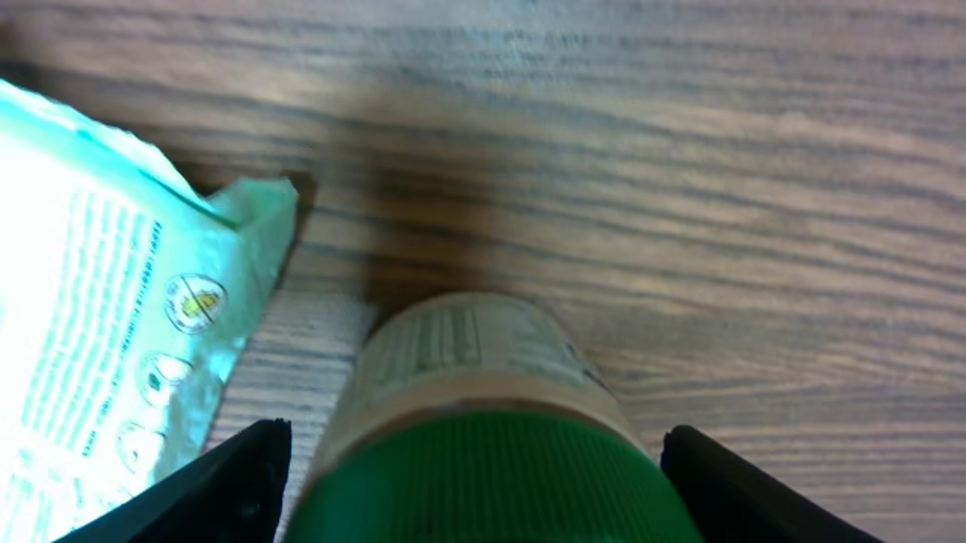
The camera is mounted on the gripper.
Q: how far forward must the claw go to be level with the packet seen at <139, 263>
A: 15 mm more.
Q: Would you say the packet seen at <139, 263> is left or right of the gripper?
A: Left, as far as I can tell.
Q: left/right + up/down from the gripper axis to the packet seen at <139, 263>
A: Move 67 mm to the left and 33 mm up.
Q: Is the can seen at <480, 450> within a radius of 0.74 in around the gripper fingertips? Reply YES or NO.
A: NO
